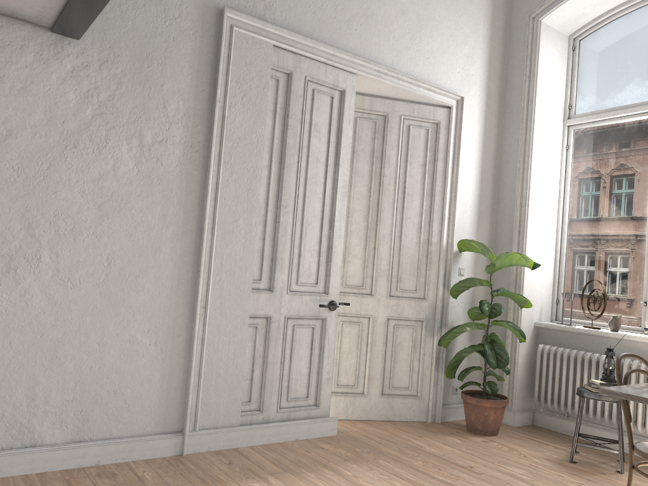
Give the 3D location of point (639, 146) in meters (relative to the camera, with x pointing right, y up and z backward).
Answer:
(2.74, 0.88, -4.88)

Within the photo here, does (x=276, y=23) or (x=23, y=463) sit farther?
(x=276, y=23)

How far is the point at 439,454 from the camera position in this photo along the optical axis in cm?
403

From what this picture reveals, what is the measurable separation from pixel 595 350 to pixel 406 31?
3.15 metres

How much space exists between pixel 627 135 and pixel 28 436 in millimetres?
5135

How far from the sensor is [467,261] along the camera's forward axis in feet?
17.1

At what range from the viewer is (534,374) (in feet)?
17.1

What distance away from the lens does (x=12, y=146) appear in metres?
3.04

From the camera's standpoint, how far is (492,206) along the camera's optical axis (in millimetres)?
5403

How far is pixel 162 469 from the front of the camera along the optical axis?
10.8 ft

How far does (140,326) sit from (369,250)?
7.01 feet

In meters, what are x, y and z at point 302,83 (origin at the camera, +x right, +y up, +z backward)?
(-0.16, 1.21, -4.15)

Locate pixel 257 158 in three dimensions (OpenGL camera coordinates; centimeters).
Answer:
(-47, 62, -391)

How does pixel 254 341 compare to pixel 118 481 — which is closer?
pixel 118 481

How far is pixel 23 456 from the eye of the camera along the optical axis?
10.0 feet

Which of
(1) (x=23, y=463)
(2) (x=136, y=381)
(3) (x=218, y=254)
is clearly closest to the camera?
(1) (x=23, y=463)

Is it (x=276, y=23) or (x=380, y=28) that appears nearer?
(x=276, y=23)

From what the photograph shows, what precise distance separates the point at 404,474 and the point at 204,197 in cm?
220

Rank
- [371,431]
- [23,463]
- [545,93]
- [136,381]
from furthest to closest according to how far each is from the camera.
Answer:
[545,93] → [371,431] → [136,381] → [23,463]

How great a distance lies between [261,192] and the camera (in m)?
3.98

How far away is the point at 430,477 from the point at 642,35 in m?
4.19

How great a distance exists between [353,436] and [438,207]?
6.89 ft

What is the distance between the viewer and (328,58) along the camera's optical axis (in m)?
4.24
